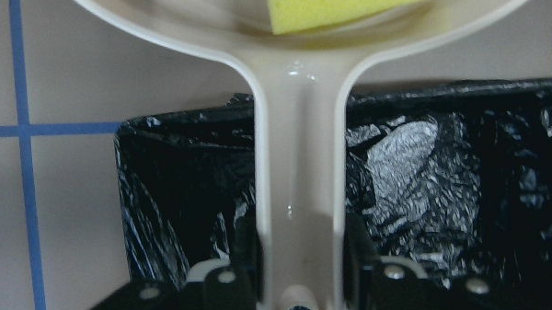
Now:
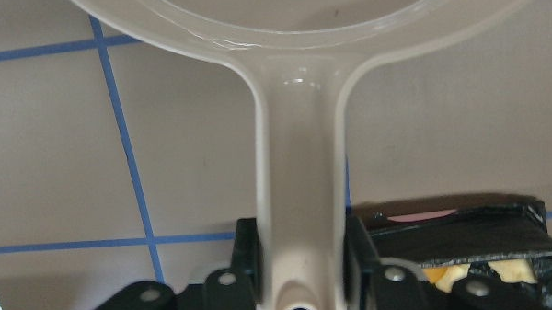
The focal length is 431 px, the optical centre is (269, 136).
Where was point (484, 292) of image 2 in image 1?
on the gripper
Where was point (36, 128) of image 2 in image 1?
out of view
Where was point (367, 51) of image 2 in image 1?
moved
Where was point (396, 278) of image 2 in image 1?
on the gripper
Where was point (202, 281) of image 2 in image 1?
on the gripper
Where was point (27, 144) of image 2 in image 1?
out of view
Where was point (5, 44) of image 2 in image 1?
out of view
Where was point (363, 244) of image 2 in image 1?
on the gripper
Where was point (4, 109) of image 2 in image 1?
out of view
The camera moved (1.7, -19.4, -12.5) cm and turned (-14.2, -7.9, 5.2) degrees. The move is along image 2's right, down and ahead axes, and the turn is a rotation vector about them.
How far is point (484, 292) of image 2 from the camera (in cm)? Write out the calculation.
In image 1: it moves with the camera, so can't triangulate
Estimated depth ~ 10.1 cm
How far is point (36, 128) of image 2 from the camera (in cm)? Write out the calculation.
In image 1: out of view, so can't triangulate
Estimated depth ~ 47.2 cm
